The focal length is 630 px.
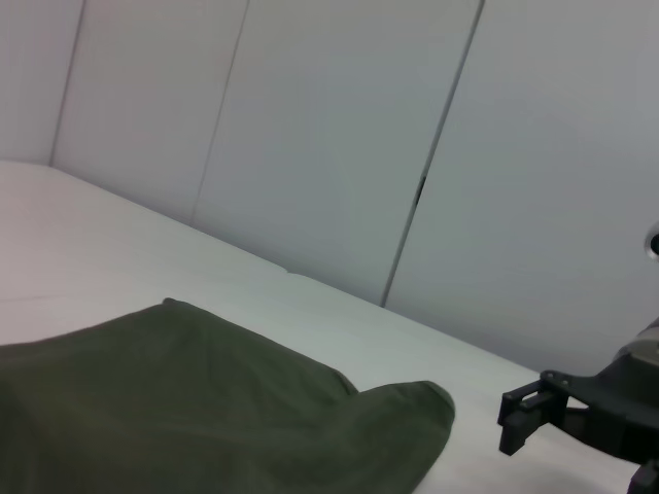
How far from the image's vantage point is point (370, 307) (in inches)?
34.88

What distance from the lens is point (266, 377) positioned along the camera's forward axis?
0.412m

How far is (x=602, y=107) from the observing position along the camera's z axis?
80.1 cm

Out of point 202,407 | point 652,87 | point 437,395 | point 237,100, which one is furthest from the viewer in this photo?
point 237,100

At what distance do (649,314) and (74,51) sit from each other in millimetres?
1035

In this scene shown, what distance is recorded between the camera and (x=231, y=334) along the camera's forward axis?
0.445 m

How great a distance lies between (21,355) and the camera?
1.127ft

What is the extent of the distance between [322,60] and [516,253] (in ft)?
1.346

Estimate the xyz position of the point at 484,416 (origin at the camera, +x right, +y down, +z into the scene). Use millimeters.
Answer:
(153, 156, 595)

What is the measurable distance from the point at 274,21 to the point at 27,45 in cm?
43.4

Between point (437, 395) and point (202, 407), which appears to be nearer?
point (202, 407)

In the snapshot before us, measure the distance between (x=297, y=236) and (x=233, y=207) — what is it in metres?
0.129

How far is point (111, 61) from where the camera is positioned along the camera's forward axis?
1.129m

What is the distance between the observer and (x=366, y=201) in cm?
94.1

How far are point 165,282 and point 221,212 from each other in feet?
1.159

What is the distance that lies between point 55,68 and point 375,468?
1033 mm

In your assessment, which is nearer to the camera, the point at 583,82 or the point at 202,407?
the point at 202,407

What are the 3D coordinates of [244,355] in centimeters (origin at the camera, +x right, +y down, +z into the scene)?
(-5.3, 7.1, 42.7)

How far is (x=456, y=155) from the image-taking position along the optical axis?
0.880 metres

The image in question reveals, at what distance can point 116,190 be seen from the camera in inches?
45.01

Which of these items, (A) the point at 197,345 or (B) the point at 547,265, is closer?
(A) the point at 197,345

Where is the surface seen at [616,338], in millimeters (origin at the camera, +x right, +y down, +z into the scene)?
(374, 111, 806)

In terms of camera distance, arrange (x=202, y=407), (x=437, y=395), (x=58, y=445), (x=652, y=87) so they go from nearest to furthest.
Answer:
(x=58, y=445), (x=202, y=407), (x=437, y=395), (x=652, y=87)
